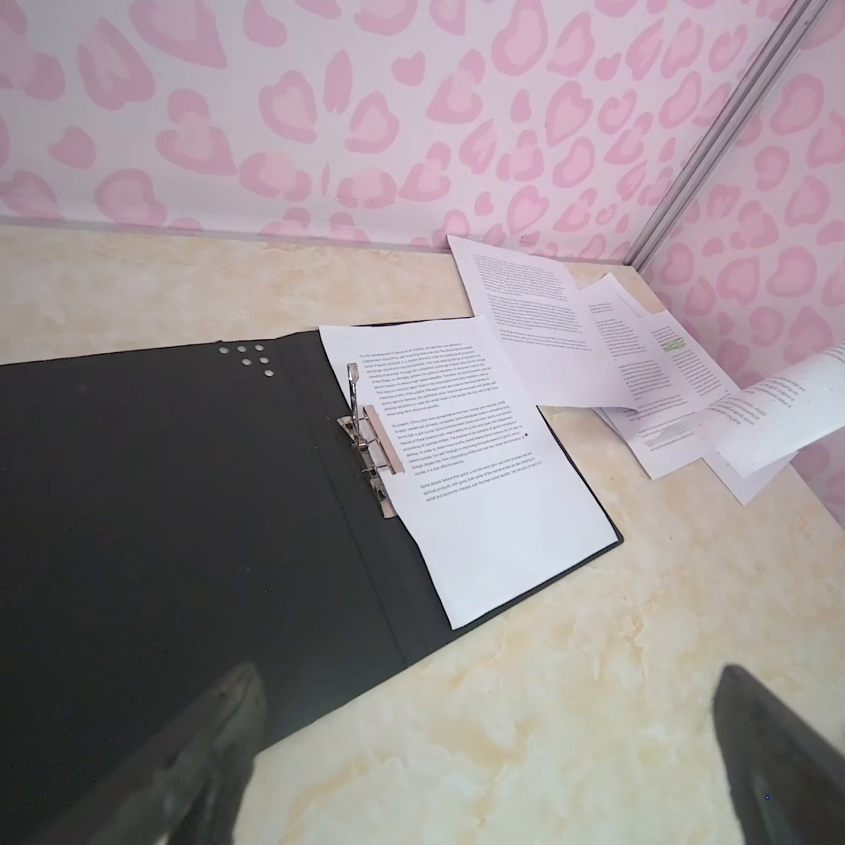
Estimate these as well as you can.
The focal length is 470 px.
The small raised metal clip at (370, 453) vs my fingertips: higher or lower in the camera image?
higher
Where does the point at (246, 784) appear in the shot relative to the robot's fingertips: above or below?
below
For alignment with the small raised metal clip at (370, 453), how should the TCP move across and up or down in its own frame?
left by 9.7 cm, down by 12.6 cm
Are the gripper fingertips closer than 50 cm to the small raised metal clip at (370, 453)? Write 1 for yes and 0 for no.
1
